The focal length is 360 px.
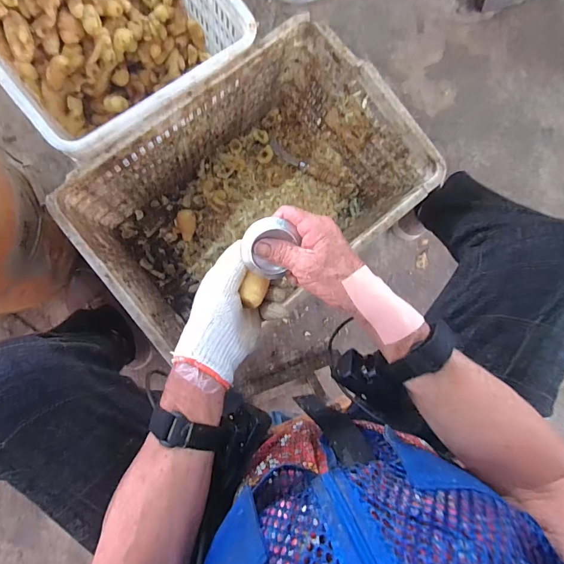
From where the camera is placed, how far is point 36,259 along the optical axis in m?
0.55

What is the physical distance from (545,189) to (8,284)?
3.834 ft

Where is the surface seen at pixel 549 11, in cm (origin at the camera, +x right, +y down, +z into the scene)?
(73.3, -75.7, 99.4)

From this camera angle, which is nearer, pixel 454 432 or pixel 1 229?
pixel 454 432

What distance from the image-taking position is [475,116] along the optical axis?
916 millimetres

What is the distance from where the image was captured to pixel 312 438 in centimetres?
38.7

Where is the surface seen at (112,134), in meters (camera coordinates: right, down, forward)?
(-0.247, -0.216, 0.487)

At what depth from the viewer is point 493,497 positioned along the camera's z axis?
0.950 feet

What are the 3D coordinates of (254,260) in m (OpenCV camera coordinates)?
(-0.029, -0.024, 0.357)

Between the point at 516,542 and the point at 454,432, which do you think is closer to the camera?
the point at 516,542

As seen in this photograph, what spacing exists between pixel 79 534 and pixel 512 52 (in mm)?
1291

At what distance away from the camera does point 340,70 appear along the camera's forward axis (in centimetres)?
59.0

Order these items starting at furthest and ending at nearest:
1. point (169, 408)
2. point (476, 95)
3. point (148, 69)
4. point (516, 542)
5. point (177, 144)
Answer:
point (476, 95), point (148, 69), point (177, 144), point (169, 408), point (516, 542)

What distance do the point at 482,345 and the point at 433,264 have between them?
46.6cm

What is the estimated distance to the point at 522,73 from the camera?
950 millimetres

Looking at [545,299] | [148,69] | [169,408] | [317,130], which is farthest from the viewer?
[317,130]

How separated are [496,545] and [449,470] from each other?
67 millimetres

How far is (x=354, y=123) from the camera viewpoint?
0.66 meters

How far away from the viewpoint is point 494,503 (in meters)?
0.28

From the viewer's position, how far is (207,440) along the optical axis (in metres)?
0.34

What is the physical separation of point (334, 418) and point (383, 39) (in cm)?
91.5

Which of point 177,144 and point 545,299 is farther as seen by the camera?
point 177,144

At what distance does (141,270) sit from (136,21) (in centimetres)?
46.3
